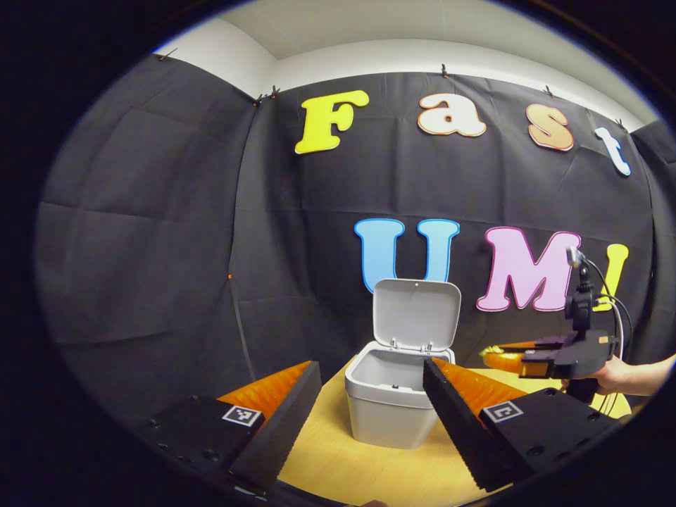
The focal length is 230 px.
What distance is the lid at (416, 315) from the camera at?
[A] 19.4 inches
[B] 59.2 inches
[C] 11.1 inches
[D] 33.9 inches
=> [A]
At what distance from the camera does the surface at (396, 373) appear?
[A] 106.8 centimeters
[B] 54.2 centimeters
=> [B]
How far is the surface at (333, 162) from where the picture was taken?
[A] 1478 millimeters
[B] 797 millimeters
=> [B]
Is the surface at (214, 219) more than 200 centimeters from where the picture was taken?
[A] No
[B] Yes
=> [A]
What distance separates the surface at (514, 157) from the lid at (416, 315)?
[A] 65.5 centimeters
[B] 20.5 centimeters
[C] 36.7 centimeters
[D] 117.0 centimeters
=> [A]
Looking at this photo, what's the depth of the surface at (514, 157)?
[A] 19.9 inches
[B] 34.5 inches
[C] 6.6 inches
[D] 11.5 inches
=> [A]
